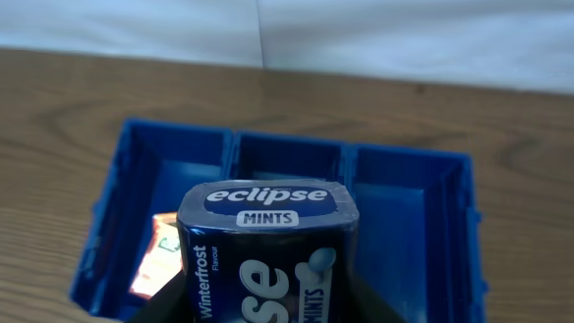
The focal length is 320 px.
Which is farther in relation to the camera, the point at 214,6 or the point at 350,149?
the point at 214,6

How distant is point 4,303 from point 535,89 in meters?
0.61

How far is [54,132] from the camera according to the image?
0.37 m

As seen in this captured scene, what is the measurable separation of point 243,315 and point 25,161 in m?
0.41

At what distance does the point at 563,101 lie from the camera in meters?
0.39

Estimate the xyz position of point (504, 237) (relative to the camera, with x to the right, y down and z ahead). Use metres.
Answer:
(0.218, 0.076, 0.327)

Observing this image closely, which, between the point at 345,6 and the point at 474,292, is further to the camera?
the point at 345,6

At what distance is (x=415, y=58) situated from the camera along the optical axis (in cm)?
33.1

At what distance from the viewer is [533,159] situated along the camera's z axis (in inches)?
14.11

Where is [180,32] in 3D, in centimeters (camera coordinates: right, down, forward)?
(-11.6, -13.9, 34.5)

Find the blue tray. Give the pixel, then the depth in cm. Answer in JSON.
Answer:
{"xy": [410, 232], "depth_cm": 32.1}

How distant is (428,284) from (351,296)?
0.27 m

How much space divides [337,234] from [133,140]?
261mm

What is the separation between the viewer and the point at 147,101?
0.38 metres

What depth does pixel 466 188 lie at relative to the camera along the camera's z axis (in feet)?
0.85

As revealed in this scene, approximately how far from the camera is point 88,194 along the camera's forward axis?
341mm

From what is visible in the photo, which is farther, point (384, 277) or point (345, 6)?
point (384, 277)

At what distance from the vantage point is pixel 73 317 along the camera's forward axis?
29.4cm
